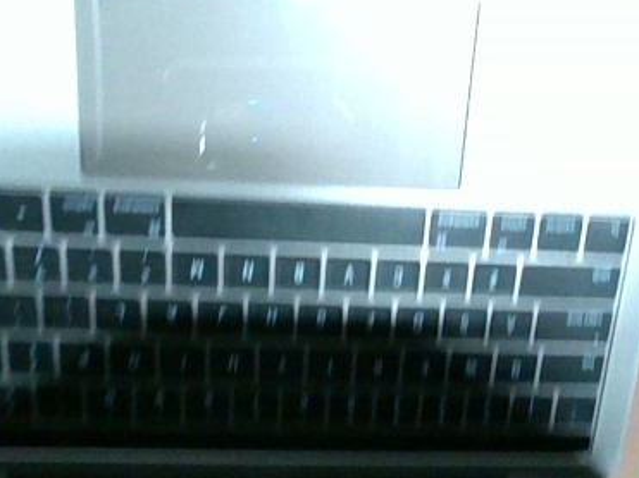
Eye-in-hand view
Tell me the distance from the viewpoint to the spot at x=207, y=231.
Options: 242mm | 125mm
242mm
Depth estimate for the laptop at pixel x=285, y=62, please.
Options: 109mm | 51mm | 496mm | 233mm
233mm
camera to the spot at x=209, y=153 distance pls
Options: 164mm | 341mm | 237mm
237mm
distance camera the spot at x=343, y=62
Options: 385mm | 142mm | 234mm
234mm
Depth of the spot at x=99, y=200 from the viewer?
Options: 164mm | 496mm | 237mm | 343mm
237mm
